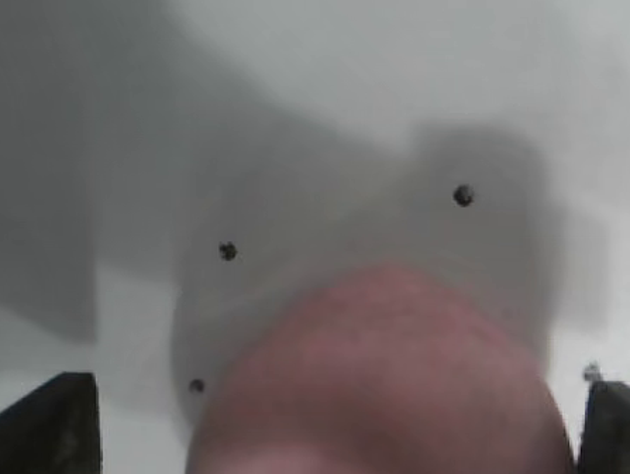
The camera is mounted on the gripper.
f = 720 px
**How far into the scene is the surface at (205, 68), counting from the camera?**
13.0 cm

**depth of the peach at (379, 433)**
10.6 cm

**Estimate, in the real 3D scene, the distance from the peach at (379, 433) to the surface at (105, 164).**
7.0 cm

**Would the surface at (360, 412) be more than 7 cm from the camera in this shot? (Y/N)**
Y

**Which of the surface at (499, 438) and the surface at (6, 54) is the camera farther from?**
the surface at (6, 54)

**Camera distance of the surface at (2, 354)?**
14.0 cm

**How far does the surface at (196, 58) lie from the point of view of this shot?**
13.0 cm

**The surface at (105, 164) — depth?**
13.4 cm

